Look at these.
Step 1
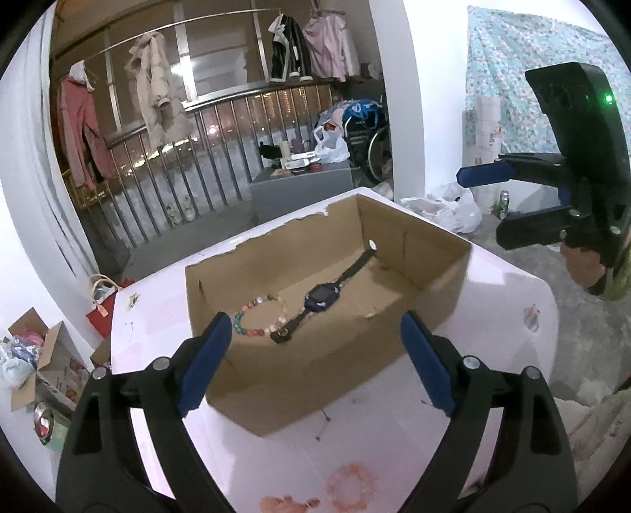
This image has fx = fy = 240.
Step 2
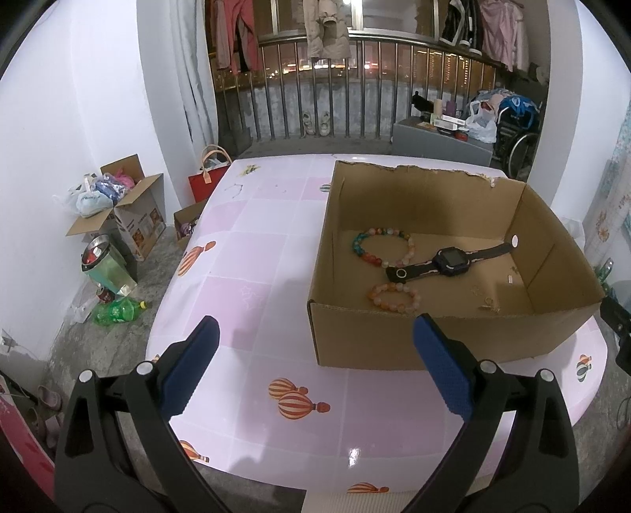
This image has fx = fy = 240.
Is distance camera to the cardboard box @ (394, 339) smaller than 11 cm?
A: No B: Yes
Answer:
A
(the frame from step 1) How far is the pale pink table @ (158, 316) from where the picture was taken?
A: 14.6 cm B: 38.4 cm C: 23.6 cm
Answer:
B
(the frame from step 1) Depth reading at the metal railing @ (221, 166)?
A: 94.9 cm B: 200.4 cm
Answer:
B
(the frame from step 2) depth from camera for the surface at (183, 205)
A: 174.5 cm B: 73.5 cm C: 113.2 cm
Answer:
C
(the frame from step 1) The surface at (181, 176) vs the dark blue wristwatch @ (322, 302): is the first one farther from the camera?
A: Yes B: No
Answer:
A
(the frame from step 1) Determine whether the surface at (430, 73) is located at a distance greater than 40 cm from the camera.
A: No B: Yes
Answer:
B
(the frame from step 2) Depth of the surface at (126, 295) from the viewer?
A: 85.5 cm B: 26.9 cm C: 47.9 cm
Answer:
A
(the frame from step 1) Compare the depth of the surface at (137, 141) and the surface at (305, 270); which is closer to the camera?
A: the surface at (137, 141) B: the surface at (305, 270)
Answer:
B
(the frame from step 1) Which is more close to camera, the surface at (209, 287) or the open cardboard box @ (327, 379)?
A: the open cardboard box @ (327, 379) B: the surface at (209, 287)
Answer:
A
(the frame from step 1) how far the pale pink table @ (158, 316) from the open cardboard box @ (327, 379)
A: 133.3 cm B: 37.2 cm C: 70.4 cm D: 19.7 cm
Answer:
B
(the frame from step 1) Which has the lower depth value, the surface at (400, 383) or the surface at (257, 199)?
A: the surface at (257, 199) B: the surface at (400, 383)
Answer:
B
